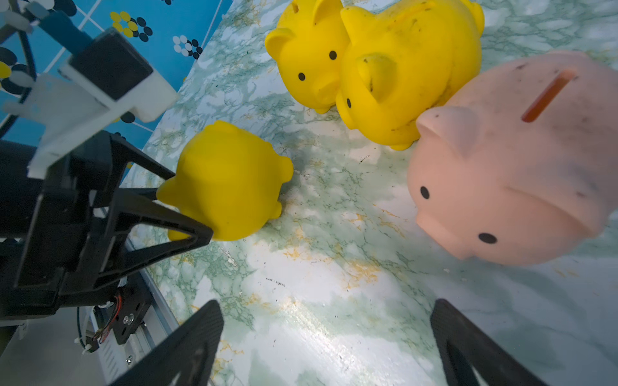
(1) distance camera the spot at pixel 521,252
(A) 460mm
(B) 223mm
(C) 949mm
(D) 108mm
Solution: (D) 108mm
(2) In the actual world, the spot at pixel 308,137 is how far from the spot at pixel 280,92?
(A) 181mm
(B) 110mm
Solution: (B) 110mm
(3) What's the depth to the spot at pixel 280,92?
(A) 1734mm
(B) 347mm
(C) 1015mm
(D) 594mm
Solution: (B) 347mm
(4) how far is the spot at pixel 509,218 from the spot at pixel 443,335 in real life
(A) 86mm
(B) 42mm
(C) 60mm
Solution: (C) 60mm
(5) What is the depth value of the spot at pixel 306,106?
(A) 485mm
(B) 255mm
Solution: (B) 255mm
(6) From where this photo was taken, how far away is the spot at pixel 443,335?
(A) 50mm
(B) 30mm
(C) 83mm
(D) 18mm
Solution: (C) 83mm
(7) How far from the camera would you say the spot at pixel 469,161 is?
(A) 232mm
(B) 106mm
Solution: (B) 106mm
(8) At what distance from the camera does the spot at pixel 308,137 appear?
(A) 133mm
(B) 289mm
(C) 28mm
(D) 61mm
Solution: (B) 289mm
